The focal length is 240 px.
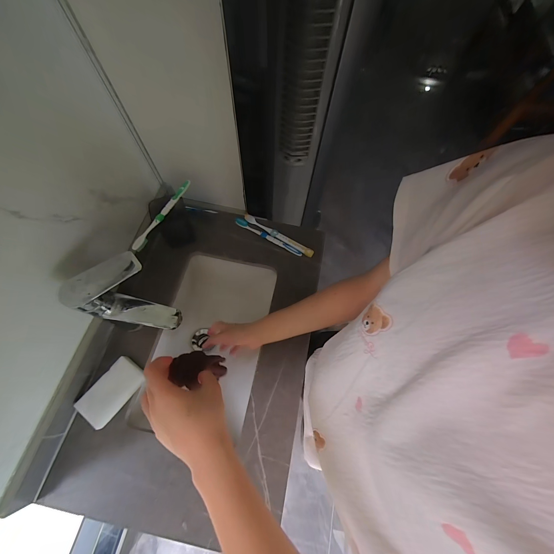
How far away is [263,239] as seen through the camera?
1.852 ft

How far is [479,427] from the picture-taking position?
151mm

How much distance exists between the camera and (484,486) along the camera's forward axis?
138 mm

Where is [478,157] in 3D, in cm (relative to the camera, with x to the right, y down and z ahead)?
(18.0, -10.7, 21.5)

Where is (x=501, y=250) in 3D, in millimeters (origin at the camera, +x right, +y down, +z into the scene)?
(156, -19, 168)

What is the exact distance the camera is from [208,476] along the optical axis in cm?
22.5

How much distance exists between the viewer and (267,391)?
0.446 meters

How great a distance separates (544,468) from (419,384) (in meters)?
0.066

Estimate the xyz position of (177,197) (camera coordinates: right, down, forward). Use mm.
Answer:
(-199, -157, 480)

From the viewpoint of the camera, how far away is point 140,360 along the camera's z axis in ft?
1.600

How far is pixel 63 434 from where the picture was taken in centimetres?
40.0

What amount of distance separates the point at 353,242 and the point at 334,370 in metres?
1.337

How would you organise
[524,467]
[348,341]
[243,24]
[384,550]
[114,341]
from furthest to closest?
[243,24]
[114,341]
[348,341]
[384,550]
[524,467]

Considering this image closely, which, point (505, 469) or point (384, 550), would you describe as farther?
point (384, 550)

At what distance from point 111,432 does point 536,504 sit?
0.528 metres

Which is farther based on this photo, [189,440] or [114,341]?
[114,341]

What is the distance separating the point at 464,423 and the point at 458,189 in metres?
0.191

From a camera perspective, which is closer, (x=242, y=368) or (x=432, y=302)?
(x=432, y=302)

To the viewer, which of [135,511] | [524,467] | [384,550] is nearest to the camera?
[524,467]

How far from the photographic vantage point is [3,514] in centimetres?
34.0

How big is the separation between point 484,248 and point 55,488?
25.50 inches

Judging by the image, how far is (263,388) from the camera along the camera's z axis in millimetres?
448

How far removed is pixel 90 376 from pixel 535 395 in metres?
0.572
